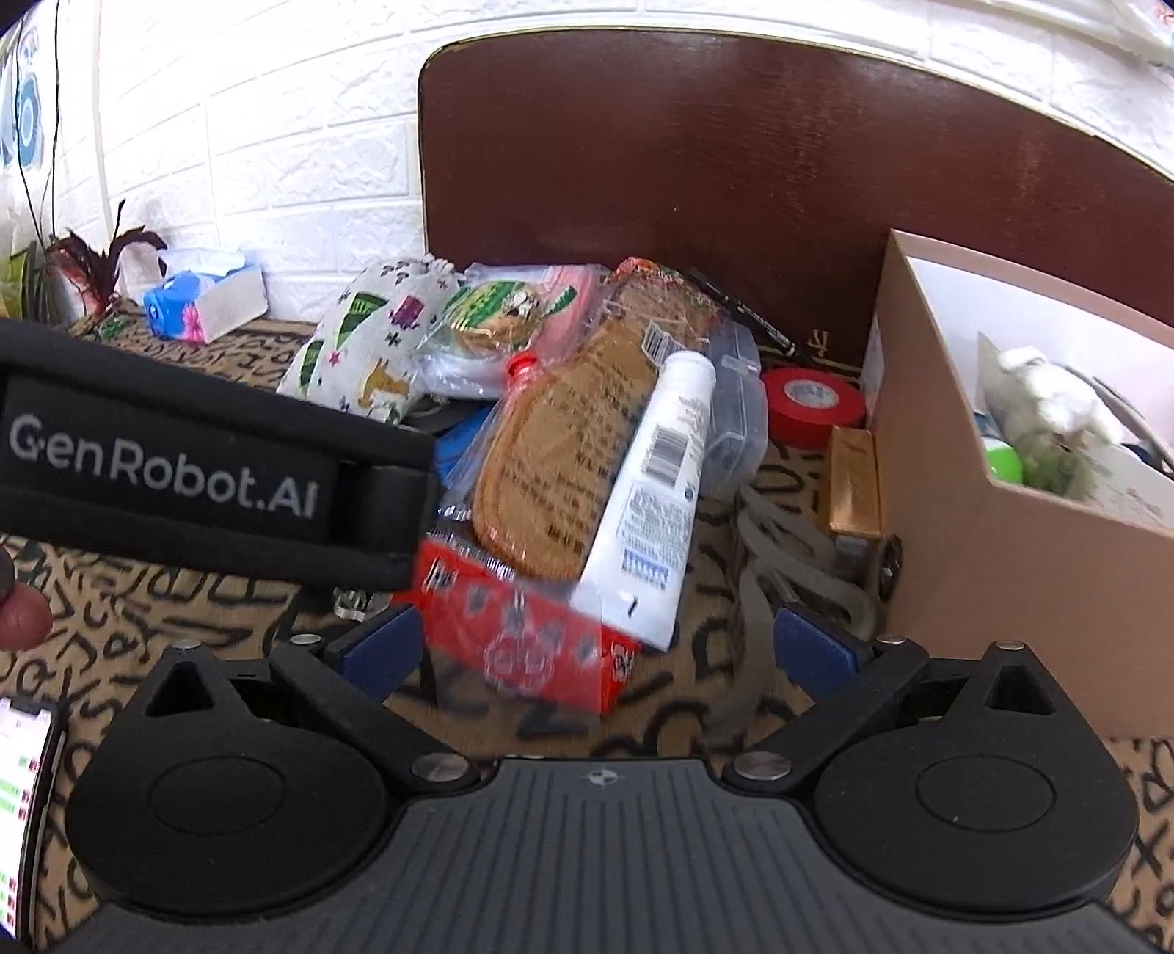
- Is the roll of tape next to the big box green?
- No, the roll of tape next to the big box is red.
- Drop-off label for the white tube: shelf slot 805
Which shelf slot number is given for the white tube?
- The white tube should go to shelf slot 805.
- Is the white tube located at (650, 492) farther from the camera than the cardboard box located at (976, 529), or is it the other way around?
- Of the two, the white tube located at (650, 492) and the cardboard box located at (976, 529), the farther is the white tube.
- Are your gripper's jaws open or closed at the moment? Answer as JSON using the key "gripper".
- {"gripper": "open"}
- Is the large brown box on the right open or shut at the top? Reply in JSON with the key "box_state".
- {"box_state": "open"}
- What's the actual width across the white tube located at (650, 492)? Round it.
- The white tube located at (650, 492) is roughly 4 centimeters across.
